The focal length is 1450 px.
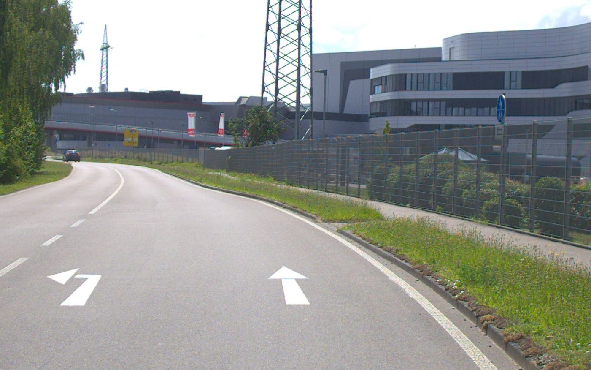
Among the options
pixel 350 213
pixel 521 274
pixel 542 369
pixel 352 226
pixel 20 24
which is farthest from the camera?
pixel 20 24

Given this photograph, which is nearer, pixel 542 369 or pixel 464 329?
pixel 542 369

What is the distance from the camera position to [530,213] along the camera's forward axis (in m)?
28.2

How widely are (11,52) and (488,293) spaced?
4527 cm

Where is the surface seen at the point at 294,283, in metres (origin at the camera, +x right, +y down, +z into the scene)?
(-0.01, 1.14, 16.87)

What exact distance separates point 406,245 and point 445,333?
9133 mm

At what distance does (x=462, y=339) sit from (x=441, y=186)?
86.5 ft

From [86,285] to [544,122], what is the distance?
13109 mm

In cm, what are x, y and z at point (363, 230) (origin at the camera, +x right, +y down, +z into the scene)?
(123, 82, 2607)

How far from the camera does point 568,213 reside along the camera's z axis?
25360 millimetres

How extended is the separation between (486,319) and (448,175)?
24.5 meters

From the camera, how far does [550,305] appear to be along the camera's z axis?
42.5 ft

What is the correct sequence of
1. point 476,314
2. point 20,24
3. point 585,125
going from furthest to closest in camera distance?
1. point 20,24
2. point 585,125
3. point 476,314

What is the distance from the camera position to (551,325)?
11.6m

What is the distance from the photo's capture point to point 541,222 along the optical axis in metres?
27.3

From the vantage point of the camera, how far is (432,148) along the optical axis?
3953cm

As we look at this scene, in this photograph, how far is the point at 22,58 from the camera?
58.4m

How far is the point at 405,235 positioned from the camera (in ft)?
74.5

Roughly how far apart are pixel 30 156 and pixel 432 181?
31.2 m

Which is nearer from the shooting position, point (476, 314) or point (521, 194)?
point (476, 314)

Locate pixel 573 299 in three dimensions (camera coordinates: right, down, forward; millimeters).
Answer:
(2565, 1051, 13372)

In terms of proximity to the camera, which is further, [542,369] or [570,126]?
[570,126]

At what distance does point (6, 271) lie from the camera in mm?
18414
